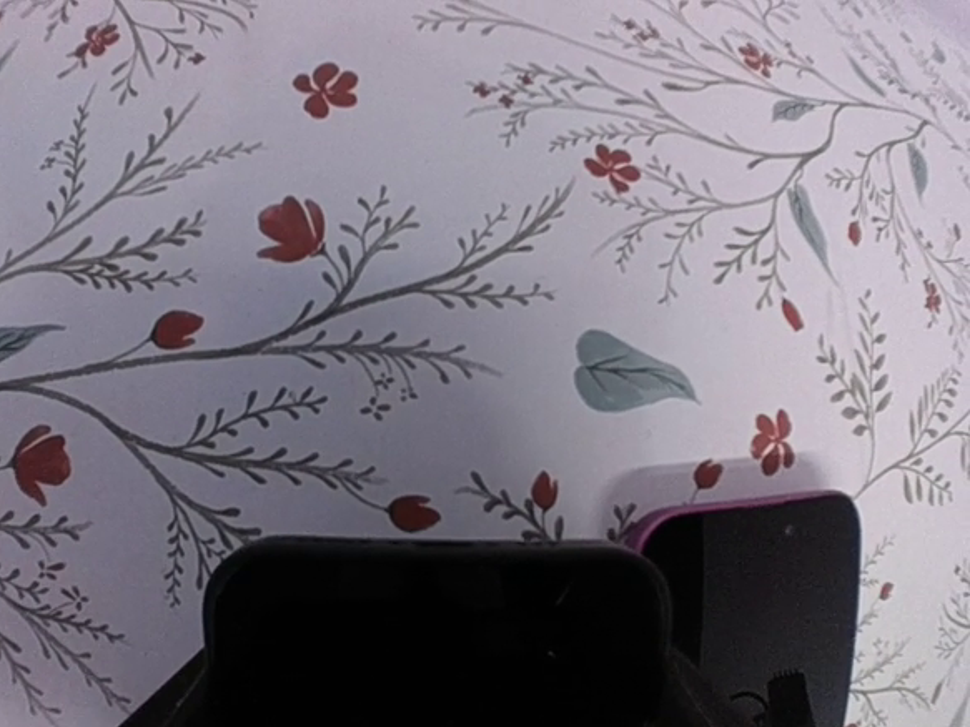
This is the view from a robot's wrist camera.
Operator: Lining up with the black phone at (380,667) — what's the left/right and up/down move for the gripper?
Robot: left 0.4 inches, then up 0.2 inches
